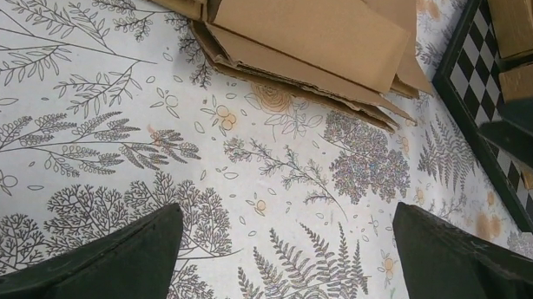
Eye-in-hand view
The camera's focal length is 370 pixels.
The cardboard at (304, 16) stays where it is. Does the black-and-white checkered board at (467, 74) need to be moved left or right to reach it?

left

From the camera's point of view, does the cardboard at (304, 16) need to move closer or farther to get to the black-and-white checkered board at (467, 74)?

farther

